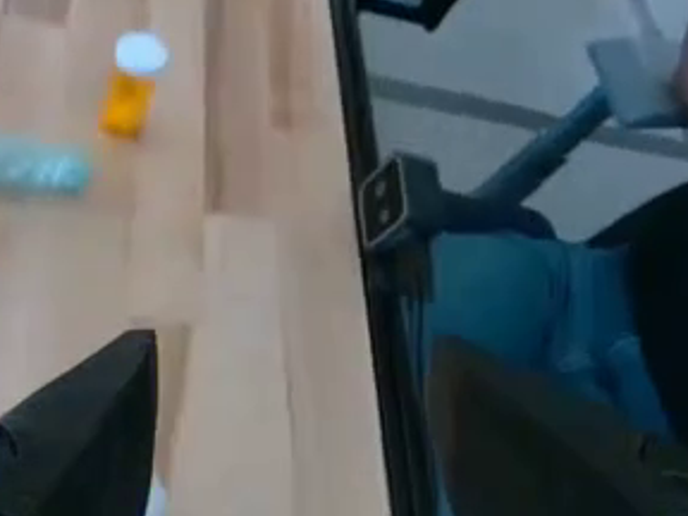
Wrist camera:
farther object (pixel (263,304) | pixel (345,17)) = pixel (345,17)
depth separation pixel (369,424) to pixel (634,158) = 168.0 cm
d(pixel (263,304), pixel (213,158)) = 9.6 cm
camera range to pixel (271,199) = 45.7 cm
